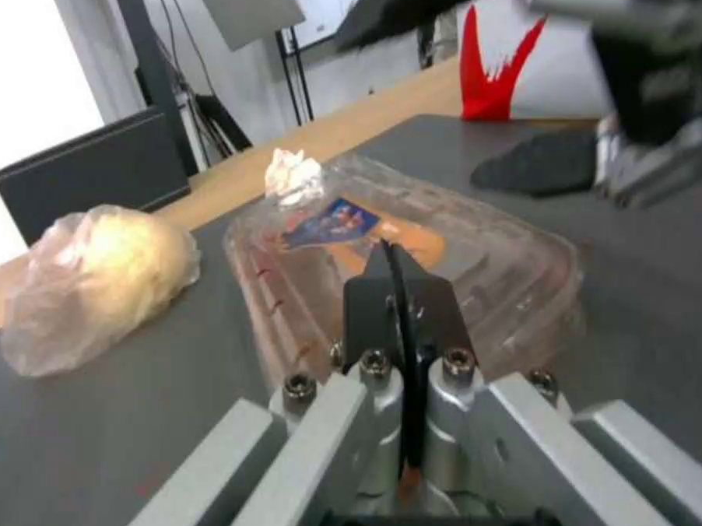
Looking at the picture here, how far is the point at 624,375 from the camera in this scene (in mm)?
131

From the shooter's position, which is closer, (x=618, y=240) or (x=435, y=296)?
(x=435, y=296)

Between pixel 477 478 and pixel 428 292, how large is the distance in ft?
0.148

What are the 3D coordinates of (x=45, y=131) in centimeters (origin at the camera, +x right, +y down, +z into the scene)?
(-44.8, -14.4, 55.5)

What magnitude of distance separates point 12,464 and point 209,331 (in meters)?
0.108

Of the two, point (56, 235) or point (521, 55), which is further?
point (521, 55)

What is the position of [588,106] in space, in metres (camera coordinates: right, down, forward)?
(0.187, -0.092, 0.290)

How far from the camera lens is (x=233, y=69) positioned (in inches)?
107.26

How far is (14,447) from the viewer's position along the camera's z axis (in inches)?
8.11

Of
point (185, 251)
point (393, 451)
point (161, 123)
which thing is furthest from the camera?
point (161, 123)

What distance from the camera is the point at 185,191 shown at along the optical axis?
1.756ft

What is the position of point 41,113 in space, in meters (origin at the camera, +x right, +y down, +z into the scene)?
(-0.449, -0.162, 0.549)

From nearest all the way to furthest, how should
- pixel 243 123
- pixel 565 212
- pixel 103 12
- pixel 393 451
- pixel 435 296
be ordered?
pixel 393 451 → pixel 435 296 → pixel 565 212 → pixel 103 12 → pixel 243 123

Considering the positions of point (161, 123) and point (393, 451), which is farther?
point (161, 123)

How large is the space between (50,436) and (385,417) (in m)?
0.212

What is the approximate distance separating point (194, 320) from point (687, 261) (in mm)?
270

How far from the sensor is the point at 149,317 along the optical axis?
26.3 centimetres

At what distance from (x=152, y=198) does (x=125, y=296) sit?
1.004 feet

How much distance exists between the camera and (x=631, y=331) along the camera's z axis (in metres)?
0.143

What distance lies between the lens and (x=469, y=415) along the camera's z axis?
0.086 m

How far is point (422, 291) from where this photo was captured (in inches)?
4.72

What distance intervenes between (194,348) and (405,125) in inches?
12.99

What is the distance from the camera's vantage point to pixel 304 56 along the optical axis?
2.883 meters
